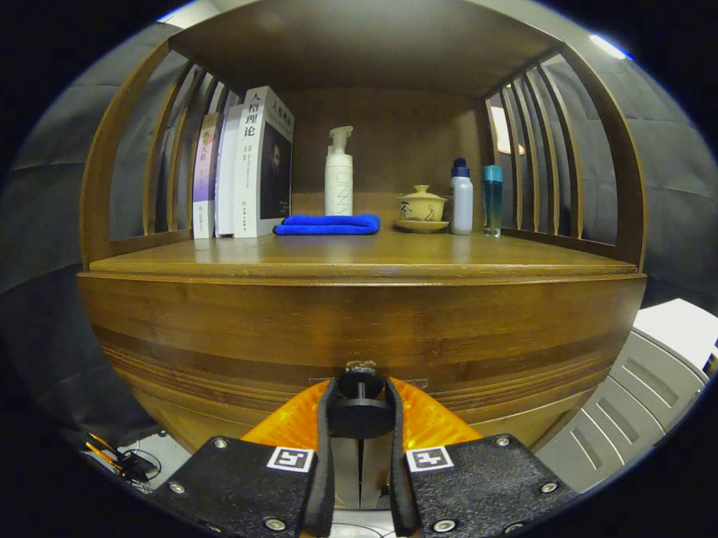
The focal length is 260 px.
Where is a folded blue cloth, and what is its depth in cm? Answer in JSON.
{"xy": [328, 224], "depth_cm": 33.8}
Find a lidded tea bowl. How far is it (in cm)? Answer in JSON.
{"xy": [422, 209], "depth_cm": 36.0}
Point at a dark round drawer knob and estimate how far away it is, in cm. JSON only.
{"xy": [359, 412], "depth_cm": 10.8}
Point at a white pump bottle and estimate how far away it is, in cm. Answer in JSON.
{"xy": [338, 172], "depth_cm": 35.8}
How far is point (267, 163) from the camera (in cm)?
32.1
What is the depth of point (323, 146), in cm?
43.5
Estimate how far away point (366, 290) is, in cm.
13.5
